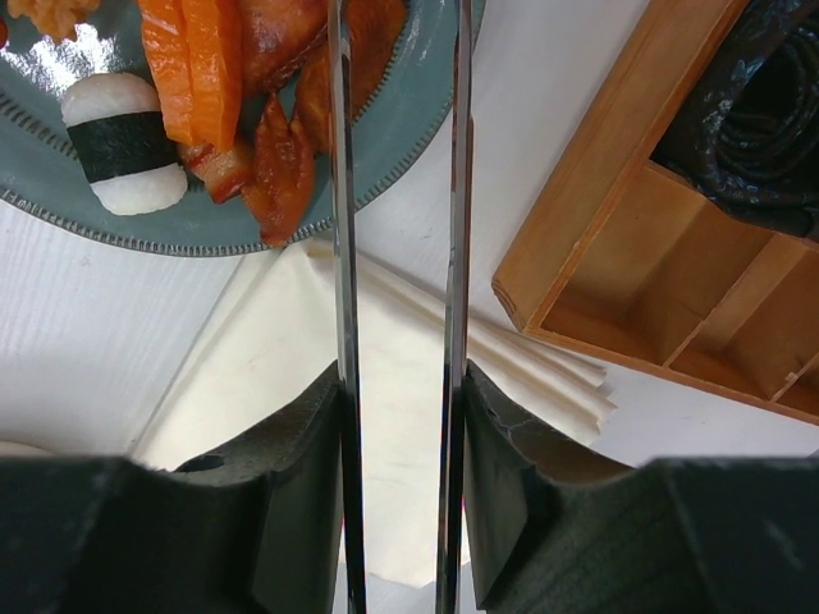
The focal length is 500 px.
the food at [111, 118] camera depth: 165mm.
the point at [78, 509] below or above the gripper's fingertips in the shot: Below.
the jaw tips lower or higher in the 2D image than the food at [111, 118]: Lower.
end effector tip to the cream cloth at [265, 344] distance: 119mm.
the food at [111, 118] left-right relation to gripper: Left.
